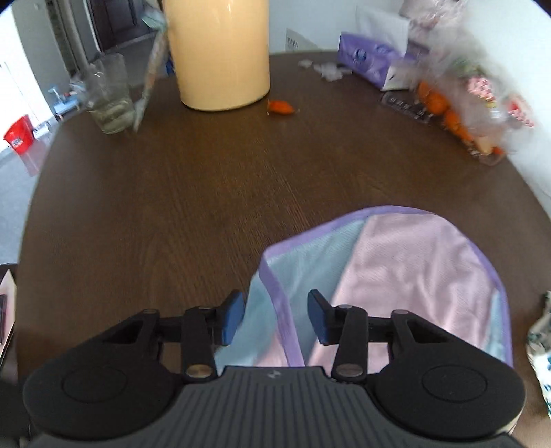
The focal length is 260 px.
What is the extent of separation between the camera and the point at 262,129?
0.30 metres

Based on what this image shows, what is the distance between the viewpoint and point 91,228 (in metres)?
0.23

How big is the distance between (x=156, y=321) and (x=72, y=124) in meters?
0.50

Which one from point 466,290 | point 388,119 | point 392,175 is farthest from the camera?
point 388,119

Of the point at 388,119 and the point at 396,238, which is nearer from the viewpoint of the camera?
the point at 396,238

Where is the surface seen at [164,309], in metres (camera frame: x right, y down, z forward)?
(-0.091, 0.062, 0.190)

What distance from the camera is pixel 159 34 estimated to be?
21.9 centimetres

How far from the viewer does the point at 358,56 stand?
366mm

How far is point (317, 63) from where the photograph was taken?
1.358ft

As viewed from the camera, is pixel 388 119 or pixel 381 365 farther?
pixel 388 119

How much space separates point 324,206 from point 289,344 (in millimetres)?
132

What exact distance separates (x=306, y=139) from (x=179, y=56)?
0.667ft

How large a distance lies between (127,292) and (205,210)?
107mm

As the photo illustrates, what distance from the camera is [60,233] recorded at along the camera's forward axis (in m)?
0.23

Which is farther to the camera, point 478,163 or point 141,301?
point 478,163

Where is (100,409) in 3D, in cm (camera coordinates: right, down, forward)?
(-3.7, 3.7, 3.5)

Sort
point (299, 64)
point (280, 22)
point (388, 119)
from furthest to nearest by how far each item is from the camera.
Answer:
1. point (280, 22)
2. point (299, 64)
3. point (388, 119)

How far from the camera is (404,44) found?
29.9 cm

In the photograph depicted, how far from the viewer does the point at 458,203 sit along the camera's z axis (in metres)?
0.25

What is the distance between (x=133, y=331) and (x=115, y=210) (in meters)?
0.22

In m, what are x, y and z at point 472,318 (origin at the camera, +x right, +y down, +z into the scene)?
(0.185, 0.079, 0.178)

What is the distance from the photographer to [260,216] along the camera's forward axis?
0.24 metres

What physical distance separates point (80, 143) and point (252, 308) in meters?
0.38
